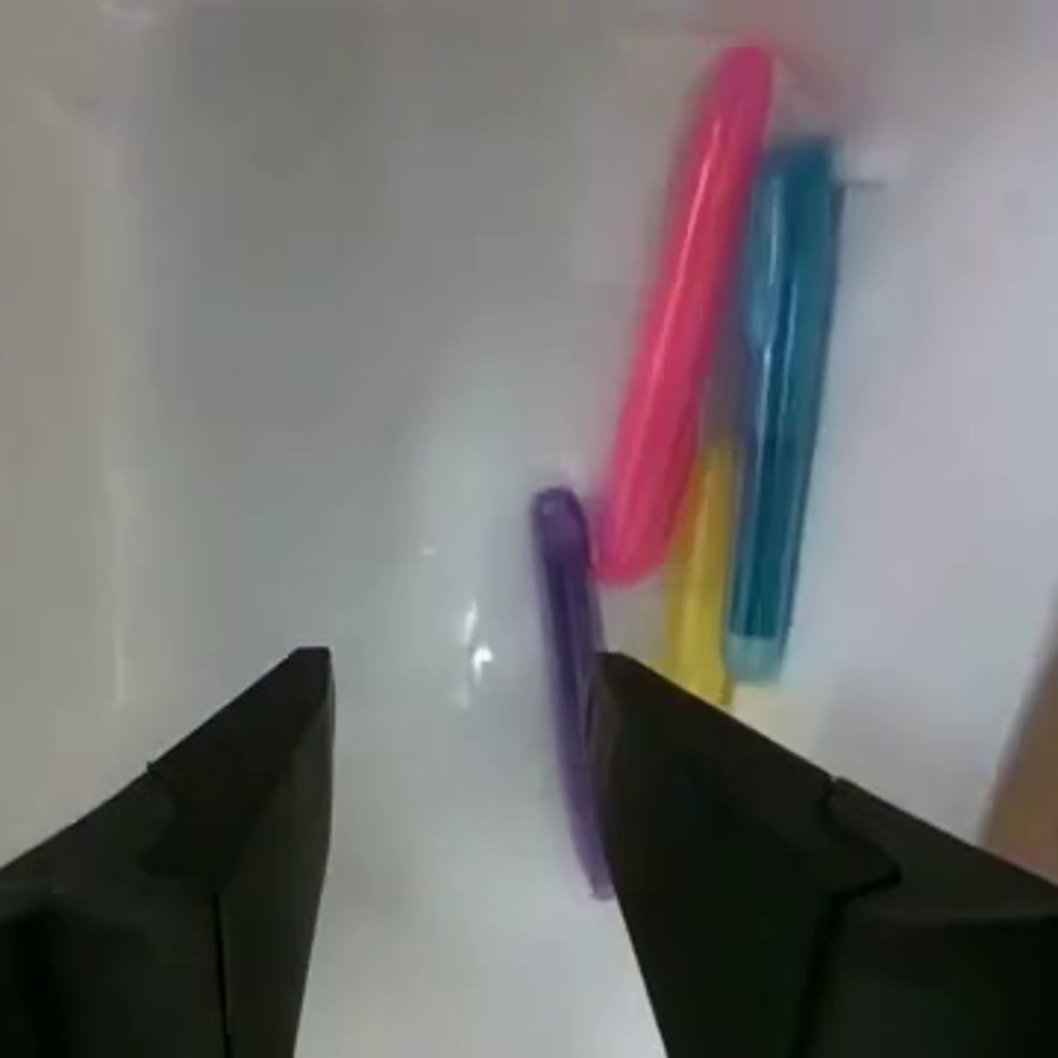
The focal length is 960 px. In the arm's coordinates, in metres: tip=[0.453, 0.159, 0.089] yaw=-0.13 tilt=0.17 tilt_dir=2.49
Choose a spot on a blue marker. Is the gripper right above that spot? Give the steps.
Blue marker: at (789, 251)
Spot straight below the gripper: (501, 538)
Offset right in the image ≈ 0.046 m
Offset up in the image ≈ 0.051 m
Image right, in the arm's axes = (cos(yaw), sin(yaw)) = (cos(-0.13), sin(-0.13)) = (0.992, -0.130)
Image up, in the arm's axes = (-sin(yaw), cos(yaw)) = (0.130, 0.992)
Move = offset right * image right + offset up * image up = 0.046 * (0.992, -0.130) + 0.051 * (0.130, 0.992) = (0.052, 0.045) m
Target = tip + move = (0.453, 0.159) + (0.052, 0.045) = (0.505, 0.204) m
Length of the move = sqrt(0.052^2 + 0.045^2) = 0.069 m
Lined up (within 0.02 m)? 0.069 >= 0.02, so no
